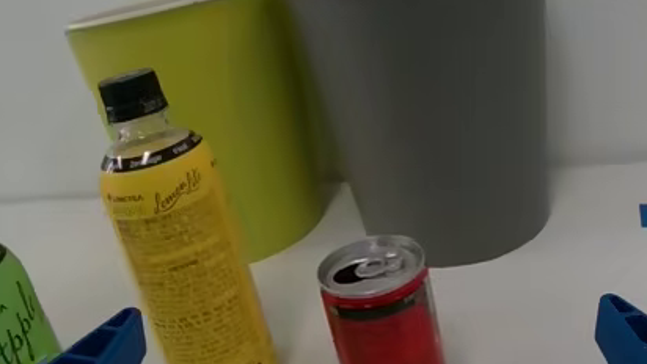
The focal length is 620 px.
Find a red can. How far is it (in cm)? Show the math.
Position in the image: (388, 347)
Edges: (338, 361), (440, 340)
Size in the image = √((440 − 338)² + (361 − 340)²) = 104 px
True size ≈ 5.0 cm
Distance = focal length × true size / size in the image = 620 × 5.0 / 104 = 29.8 cm
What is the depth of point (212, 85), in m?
0.47
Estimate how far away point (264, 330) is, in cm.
37.0
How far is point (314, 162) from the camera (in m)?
0.58
